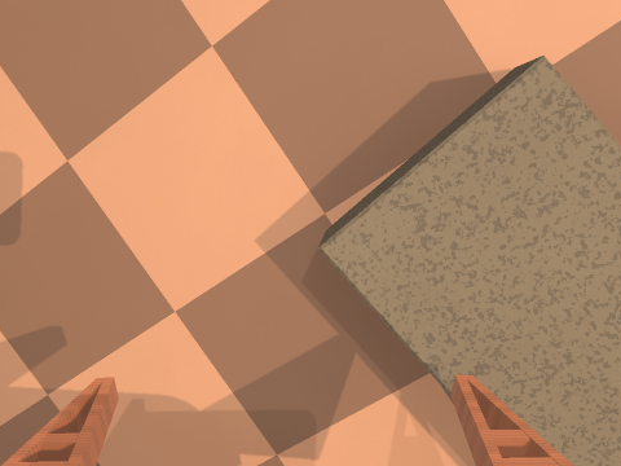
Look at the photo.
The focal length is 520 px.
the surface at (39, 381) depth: 16 centimetres
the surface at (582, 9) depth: 12 centimetres
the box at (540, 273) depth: 11 centimetres
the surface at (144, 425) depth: 16 centimetres
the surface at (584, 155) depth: 11 centimetres
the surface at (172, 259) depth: 15 centimetres
